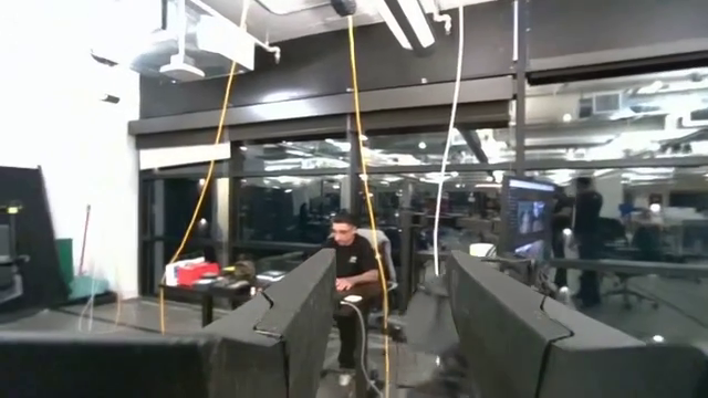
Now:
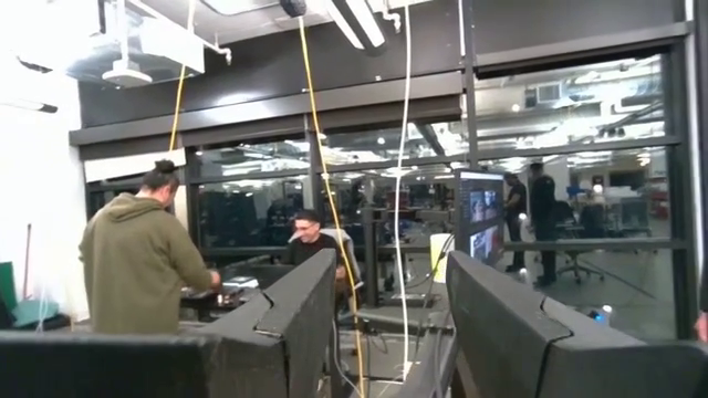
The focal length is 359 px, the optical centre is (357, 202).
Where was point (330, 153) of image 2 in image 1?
[370, 154]
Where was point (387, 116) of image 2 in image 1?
[431, 120]
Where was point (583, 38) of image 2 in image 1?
[651, 44]
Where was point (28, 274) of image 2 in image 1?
[84, 252]
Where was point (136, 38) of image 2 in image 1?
[193, 34]
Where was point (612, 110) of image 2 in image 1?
[678, 123]
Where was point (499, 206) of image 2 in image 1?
[547, 218]
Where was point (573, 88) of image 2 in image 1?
[635, 99]
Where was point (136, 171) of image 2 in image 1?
[184, 162]
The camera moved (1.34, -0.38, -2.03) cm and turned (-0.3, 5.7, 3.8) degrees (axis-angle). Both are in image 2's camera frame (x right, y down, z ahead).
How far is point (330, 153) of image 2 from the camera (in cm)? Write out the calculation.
Same point in image 1: (370, 154)
Lens distortion: small
With the camera's turn undone = (370, 154) rotated by (0.3, -5.7, -3.8) degrees = (331, 152)
Shift in x = 331 - 330 = 1 px, too small to triangulate
Depth by eye ≈ 351.8 cm
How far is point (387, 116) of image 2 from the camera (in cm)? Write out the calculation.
Same point in image 1: (431, 120)
Lens distortion: small
With the camera's turn undone = (431, 120) rotated by (0.3, -5.7, -3.8) degrees = (389, 116)
Shift in x = 389 - 387 = 2 px, too small to triangulate
Depth by eye ≈ 320.6 cm
